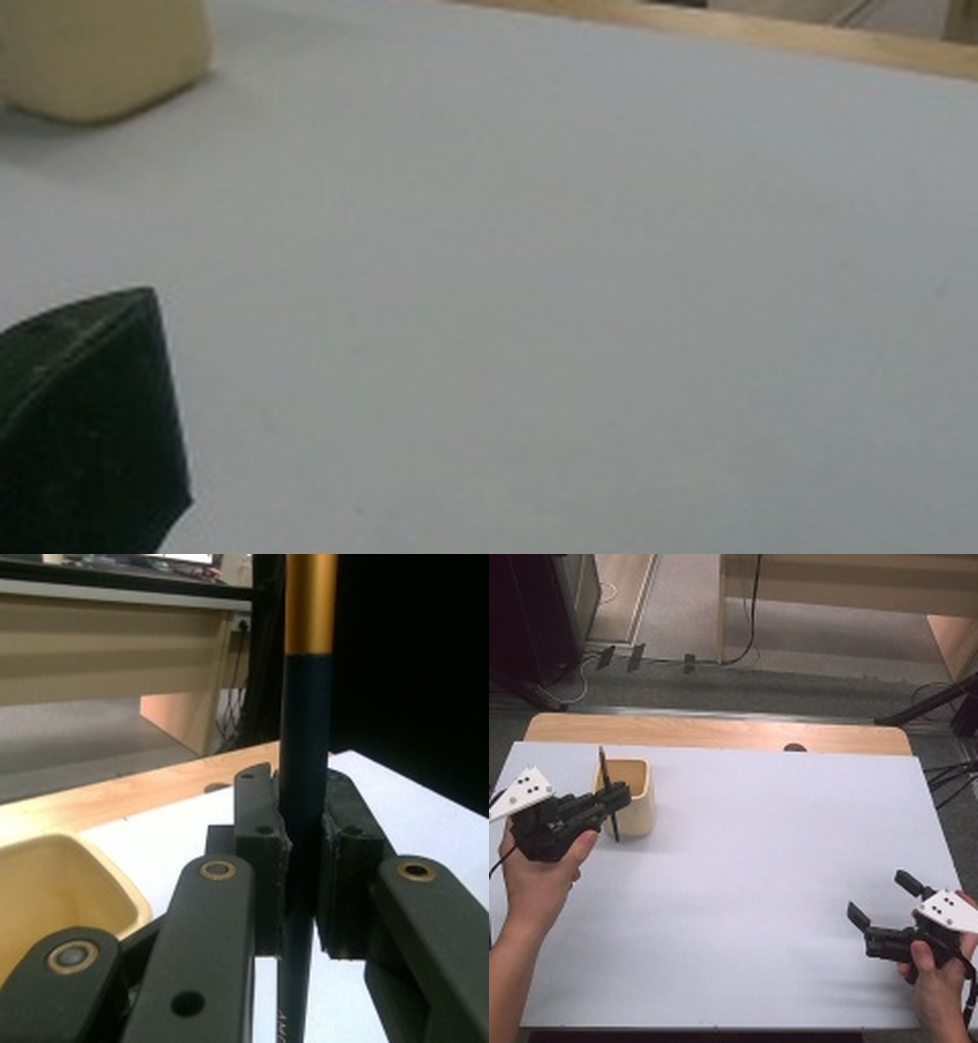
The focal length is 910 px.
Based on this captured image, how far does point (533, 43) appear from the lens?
1.475 ft

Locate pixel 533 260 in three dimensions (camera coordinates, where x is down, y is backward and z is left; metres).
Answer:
(-0.005, -0.285, -0.015)

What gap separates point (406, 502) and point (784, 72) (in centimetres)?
27.7

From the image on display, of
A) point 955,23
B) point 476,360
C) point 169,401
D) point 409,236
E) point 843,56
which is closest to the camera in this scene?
point 169,401

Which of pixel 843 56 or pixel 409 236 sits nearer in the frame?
pixel 409 236

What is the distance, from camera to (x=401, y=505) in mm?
204

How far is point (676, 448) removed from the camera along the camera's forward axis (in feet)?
0.69

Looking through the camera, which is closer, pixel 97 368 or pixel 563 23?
pixel 97 368

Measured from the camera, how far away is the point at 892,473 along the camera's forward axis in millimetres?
194

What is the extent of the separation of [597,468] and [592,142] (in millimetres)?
174

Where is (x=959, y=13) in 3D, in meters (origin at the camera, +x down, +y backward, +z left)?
(-0.435, -1.466, -0.779)

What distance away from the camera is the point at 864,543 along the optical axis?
17.9 centimetres

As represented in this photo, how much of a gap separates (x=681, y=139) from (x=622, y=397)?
0.15m

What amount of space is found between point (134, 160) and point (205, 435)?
18.2 centimetres

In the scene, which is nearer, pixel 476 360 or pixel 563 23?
pixel 476 360

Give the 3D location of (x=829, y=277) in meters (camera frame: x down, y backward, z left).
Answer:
(0.000, -0.261, -0.101)

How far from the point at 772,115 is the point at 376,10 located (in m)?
0.25

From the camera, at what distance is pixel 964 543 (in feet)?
0.57

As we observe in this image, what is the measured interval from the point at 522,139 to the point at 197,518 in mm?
203

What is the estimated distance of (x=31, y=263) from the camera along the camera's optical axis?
0.32 meters

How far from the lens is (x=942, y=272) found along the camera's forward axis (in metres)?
0.26

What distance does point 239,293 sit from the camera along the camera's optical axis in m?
0.29

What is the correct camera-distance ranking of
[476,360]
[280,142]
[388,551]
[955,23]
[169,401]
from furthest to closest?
[955,23], [280,142], [476,360], [388,551], [169,401]
